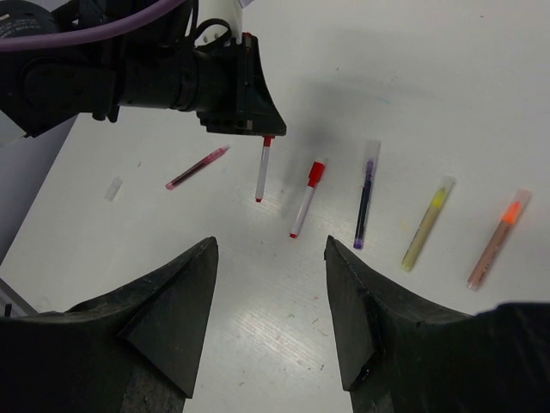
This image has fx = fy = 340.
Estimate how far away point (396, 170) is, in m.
0.419
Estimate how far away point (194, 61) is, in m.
0.300
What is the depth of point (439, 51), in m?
0.437
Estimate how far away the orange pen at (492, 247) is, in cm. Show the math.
Real size ≈ 12.2 cm
Edges: (470, 287), (525, 190)
Size in pixels = √((525 - 470)² + (287 - 190)²) = 112 px
Distance from the camera = focal length · real size / size in pixels = 340 · 12.2 / 112 = 37.0 cm
